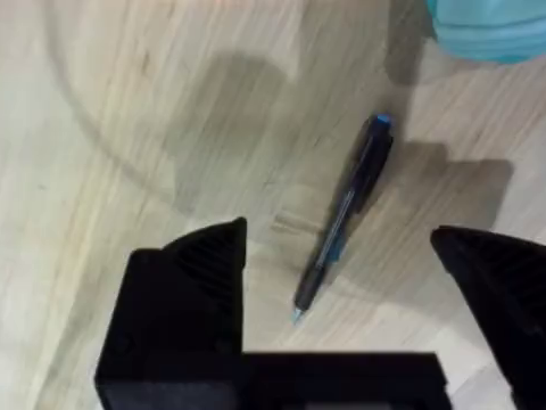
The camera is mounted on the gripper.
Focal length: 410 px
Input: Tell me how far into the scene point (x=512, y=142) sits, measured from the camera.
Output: 22.4 cm.
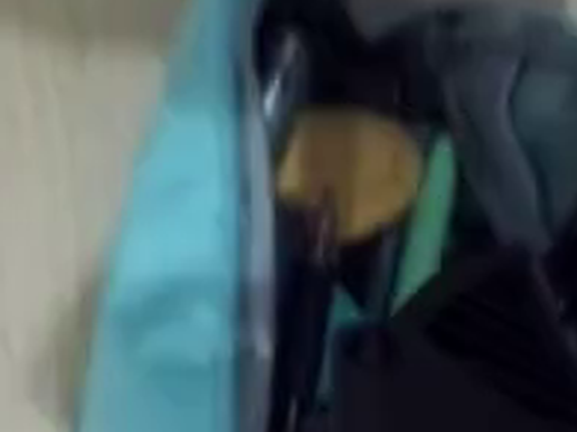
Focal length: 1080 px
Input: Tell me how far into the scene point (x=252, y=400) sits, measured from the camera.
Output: 20.3 cm.
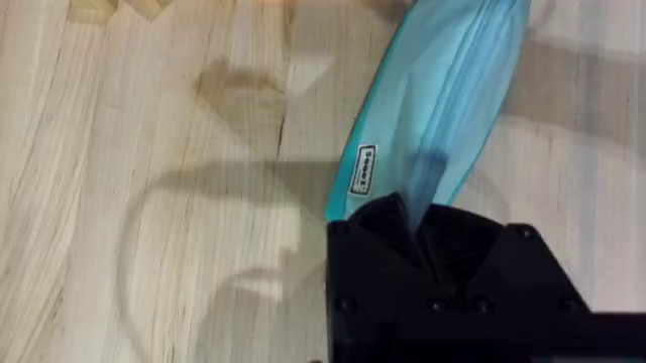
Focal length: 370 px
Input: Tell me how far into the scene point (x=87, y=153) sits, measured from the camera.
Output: 26.8 cm.
